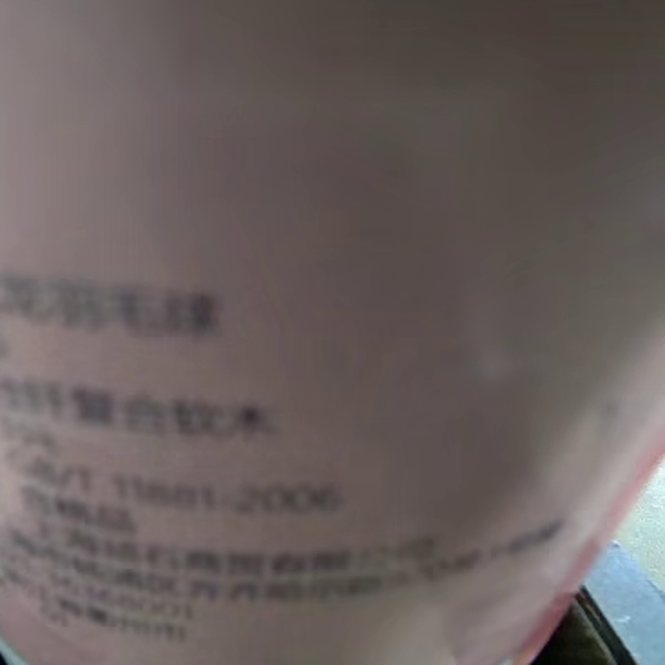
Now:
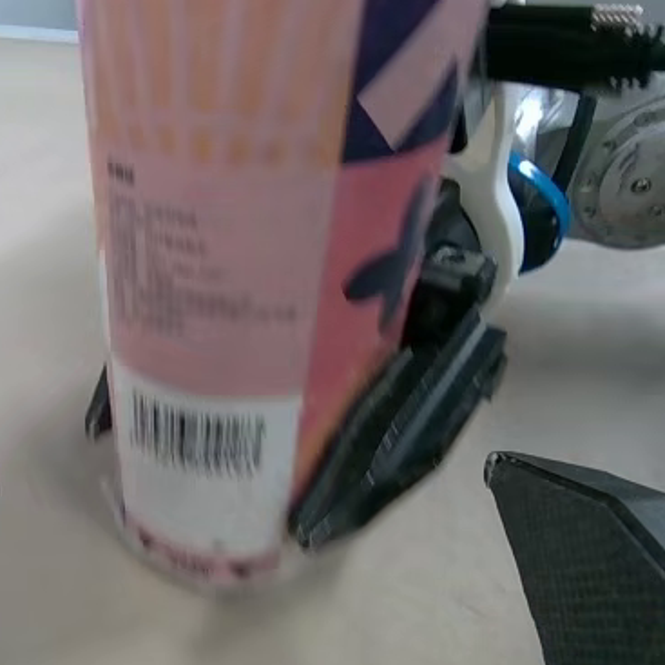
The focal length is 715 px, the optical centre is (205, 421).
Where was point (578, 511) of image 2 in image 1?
on the gripper
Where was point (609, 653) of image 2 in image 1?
on the gripper
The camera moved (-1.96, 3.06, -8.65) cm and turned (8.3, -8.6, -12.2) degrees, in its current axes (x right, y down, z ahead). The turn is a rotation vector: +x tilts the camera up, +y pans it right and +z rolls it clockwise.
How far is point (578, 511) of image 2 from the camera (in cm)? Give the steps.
Same point in image 1: it moves with the camera, so can't triangulate
Depth: about 8.2 cm
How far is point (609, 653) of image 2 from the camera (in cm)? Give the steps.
Same point in image 1: it moves with the camera, so can't triangulate
Depth: about 7.5 cm
